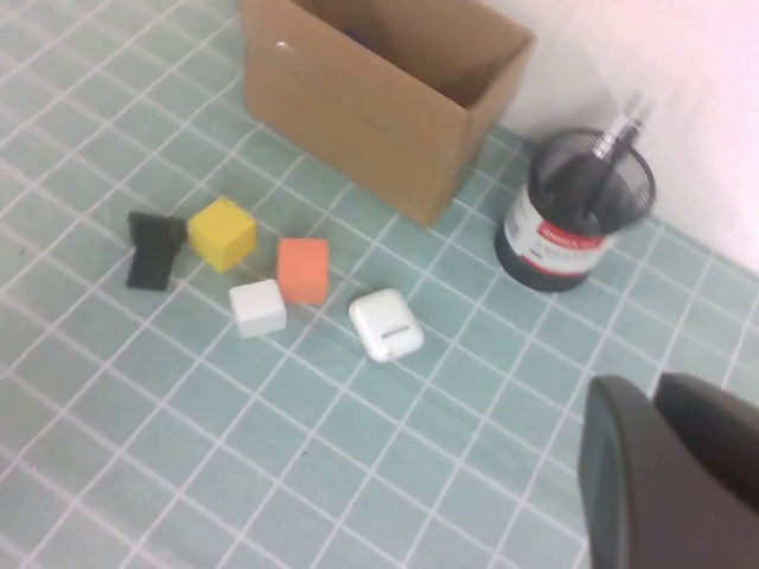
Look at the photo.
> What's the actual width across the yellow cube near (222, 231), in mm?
48 millimetres
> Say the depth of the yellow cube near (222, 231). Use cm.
52.0 centimetres
